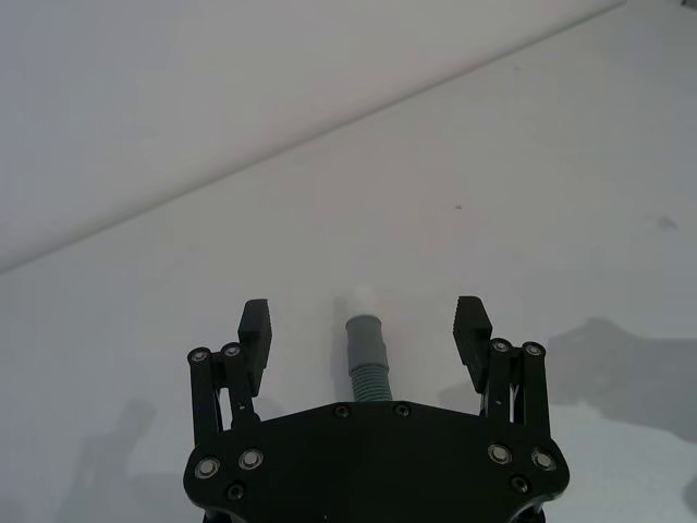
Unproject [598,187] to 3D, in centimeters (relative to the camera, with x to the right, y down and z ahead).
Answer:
(22.7, -6.7, 38.5)

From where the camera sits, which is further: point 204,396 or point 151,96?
point 151,96

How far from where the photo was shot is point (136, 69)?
0.310 m

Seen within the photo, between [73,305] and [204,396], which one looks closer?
[204,396]

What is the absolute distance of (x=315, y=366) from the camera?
30.1 centimetres

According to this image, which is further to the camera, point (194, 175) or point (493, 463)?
point (194, 175)

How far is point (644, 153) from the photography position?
0.409m

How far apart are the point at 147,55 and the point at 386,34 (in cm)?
22.5

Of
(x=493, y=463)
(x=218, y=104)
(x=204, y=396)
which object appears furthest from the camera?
(x=218, y=104)

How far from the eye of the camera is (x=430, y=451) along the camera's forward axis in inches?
4.58

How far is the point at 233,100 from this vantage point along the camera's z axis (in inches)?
14.80

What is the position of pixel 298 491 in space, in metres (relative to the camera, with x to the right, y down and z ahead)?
(-0.012, 0.056, 0.103)

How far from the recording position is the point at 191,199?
16.03 inches

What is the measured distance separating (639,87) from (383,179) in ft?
1.073

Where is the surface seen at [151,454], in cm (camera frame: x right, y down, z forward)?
(-12.4, 12.2, 26.9)

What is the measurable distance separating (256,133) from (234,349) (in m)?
0.313

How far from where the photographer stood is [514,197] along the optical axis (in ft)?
1.263

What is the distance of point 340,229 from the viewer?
0.377 m

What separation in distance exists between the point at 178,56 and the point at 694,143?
47.6cm

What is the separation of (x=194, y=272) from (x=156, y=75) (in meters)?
0.155

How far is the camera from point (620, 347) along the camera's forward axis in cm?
29.0

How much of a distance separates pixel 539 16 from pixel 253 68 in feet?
1.294

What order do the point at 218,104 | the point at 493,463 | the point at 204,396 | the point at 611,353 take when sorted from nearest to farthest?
the point at 493,463 < the point at 204,396 < the point at 611,353 < the point at 218,104
